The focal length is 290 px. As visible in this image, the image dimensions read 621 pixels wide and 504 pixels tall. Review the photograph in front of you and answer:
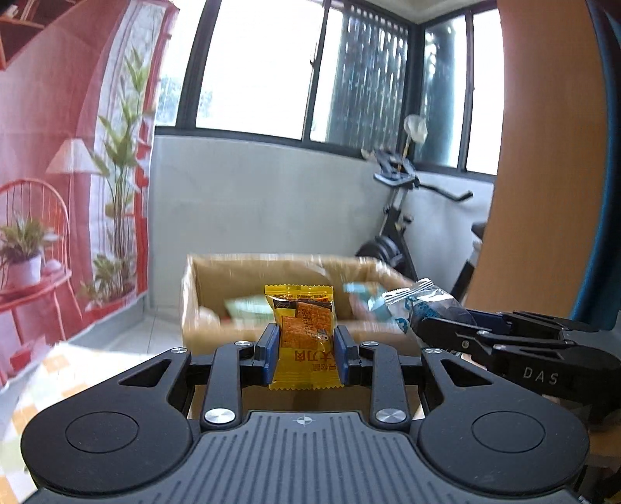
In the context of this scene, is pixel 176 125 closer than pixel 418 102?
Yes

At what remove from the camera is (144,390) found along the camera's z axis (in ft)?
0.21

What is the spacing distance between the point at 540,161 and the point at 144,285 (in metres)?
1.55

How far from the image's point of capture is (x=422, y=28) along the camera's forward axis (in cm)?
155.7

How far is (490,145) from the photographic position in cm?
125.2

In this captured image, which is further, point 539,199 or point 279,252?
point 279,252

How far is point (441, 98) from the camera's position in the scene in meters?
1.57

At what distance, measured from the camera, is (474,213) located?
47.98 inches

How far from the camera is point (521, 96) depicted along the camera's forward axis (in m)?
0.45

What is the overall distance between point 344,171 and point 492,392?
173.0 cm

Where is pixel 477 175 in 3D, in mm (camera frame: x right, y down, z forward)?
(902, -470, 1304)

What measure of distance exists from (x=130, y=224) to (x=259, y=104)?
1017 mm

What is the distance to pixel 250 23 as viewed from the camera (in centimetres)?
131.4

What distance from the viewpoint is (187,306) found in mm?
238

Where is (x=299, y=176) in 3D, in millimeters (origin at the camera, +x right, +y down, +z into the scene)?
(-45, -499, 1604)

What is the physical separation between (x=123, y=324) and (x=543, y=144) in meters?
1.66

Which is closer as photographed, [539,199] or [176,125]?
[539,199]

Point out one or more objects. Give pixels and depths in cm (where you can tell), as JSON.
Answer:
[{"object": "yellow snack packet", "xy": [305, 330], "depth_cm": 14.5}, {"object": "printed pink backdrop", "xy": [58, 174]}, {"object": "wooden panel", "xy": [543, 154], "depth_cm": 42.7}, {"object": "open cardboard box", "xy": [202, 287]}, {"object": "exercise bike", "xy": [392, 232], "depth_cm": 144.8}]
